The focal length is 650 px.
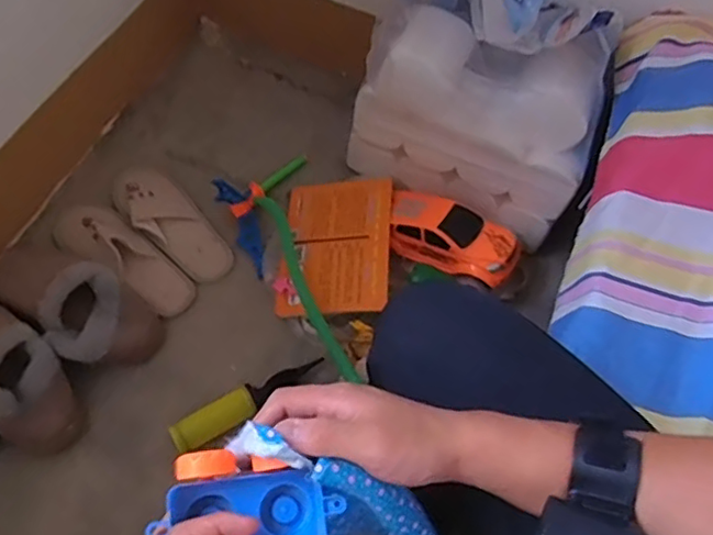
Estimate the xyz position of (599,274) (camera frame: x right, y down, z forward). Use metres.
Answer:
(0.266, 0.007, 0.714)

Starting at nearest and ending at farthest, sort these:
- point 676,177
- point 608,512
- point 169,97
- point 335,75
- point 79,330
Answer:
point 608,512 < point 676,177 < point 79,330 < point 169,97 < point 335,75

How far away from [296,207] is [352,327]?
25.9 centimetres

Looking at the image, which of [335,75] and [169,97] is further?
[335,75]

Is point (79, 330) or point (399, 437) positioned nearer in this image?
point (399, 437)

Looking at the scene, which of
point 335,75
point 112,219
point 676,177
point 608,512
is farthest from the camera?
point 335,75

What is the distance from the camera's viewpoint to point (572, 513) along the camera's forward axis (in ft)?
1.179

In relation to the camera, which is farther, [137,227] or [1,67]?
[137,227]

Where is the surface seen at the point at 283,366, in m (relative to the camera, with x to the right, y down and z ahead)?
(-0.108, 0.147, 0.961)

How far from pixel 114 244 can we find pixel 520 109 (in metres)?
0.645

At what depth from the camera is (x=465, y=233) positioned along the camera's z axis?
1027 millimetres

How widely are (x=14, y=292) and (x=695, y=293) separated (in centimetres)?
91.9

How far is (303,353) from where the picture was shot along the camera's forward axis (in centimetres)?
97.2

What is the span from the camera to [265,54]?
131.5 cm

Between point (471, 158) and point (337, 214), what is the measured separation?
23.5 cm

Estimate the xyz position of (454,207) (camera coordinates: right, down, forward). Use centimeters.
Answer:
(15.3, -9.5, 102.1)

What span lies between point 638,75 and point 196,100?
734mm

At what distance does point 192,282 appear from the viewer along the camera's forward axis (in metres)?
1.025

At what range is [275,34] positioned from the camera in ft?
4.211

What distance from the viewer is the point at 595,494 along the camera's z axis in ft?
1.229

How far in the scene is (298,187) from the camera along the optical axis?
116.2 centimetres

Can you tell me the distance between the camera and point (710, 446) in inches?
14.62

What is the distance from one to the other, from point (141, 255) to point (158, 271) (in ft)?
0.124
